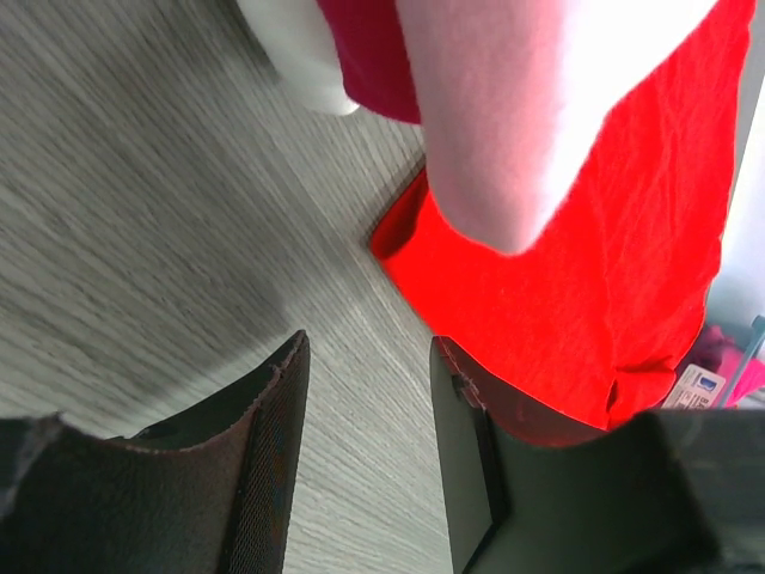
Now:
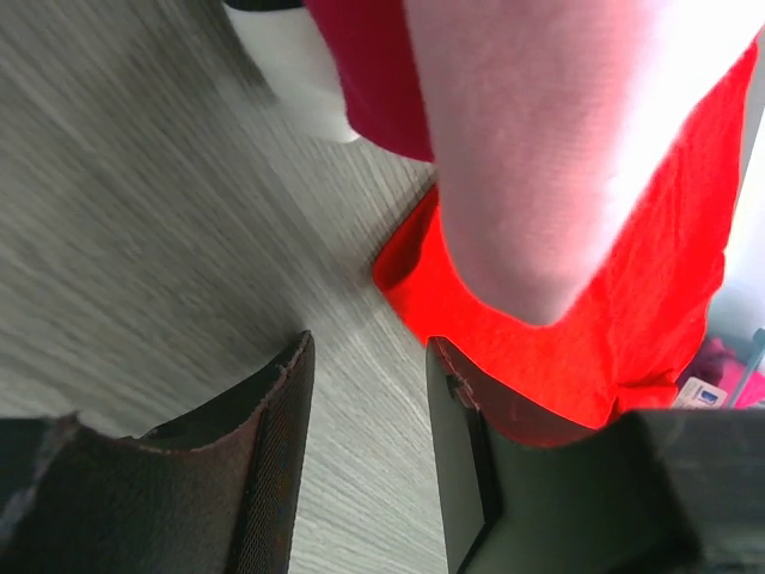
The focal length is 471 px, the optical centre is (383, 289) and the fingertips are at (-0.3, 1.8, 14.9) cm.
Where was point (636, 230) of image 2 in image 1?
[631, 213]
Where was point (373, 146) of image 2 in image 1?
[368, 116]
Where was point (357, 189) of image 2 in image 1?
[356, 166]
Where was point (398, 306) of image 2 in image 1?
[396, 278]
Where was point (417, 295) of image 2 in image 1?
[414, 271]
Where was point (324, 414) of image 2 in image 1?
[327, 385]
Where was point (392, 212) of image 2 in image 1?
[388, 187]
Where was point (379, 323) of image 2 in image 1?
[378, 298]
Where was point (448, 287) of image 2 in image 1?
[443, 257]
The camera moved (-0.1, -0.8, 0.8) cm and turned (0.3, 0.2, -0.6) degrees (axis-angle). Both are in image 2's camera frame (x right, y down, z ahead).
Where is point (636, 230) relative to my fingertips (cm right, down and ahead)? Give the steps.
In image 1: (631, 213)
Lens distortion: small, but the parallax is too slight for a reliable depth
Depth ≈ 32.7 cm
Right of the camera ≈ 17.7 cm
Down from the camera ≈ -4.2 cm
From the fingertips = (right, down, depth) − fingertips = (17.7, -4.2, 32.7) − (-0.3, 1.8, 14.9) = (18.0, -6.0, 17.8) cm
If I closed now, would that point be between the fingertips? no
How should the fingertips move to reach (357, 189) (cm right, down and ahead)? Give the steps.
In image 1: (356, 166)
Lens distortion: small
Without the rotation = (356, 166) rotated by (-0.3, -0.2, 0.6) degrees = (356, 168)
Disparity in y = 168 − 189 = -21 px
Pixels from centre = 168 − 289 = -121 px
Depth = (focal length × move down − pixels from centre × move ahead) / disparity = (471 × (-0.8) − (-121) × 0.8) / (-21) = (-376.8 − (-96.8)) / (-21) = -280 / (-21) = 13.3 cm
Right of the camera = (x − centre x) × depth / focal length = (357 − 383) × 13.3 / 471 = -0.7 cm
Down from the camera = (y − centre y) × depth / focal length = (189 − 289) × 13.3 / 471 = -2.8 cm
From the fingertips = (right, down, depth) − fingertips = (-0.7, -2.8, 13.3) − (-0.3, 1.8, 14.9) = (-0.4, -4.6, -1.6) cm
If I closed now, would that point be between the fingertips? no
